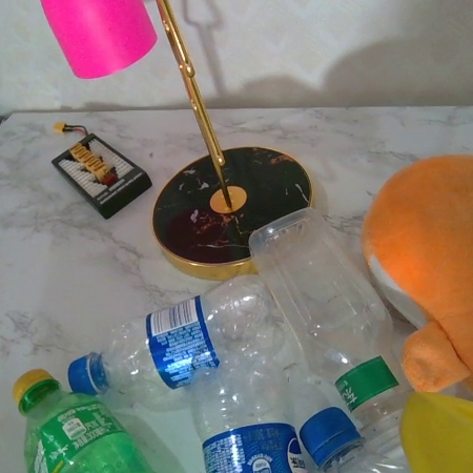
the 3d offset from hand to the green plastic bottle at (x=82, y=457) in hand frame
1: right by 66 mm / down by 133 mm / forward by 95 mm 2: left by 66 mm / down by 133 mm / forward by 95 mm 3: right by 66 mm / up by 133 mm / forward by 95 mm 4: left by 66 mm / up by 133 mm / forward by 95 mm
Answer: 2
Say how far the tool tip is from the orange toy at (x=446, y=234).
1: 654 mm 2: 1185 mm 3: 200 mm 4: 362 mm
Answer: 3
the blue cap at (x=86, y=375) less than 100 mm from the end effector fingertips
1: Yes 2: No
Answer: 2
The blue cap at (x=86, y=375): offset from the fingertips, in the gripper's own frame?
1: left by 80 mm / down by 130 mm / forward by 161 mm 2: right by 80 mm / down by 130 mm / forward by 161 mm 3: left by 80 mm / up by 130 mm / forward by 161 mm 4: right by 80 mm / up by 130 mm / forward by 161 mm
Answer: 1
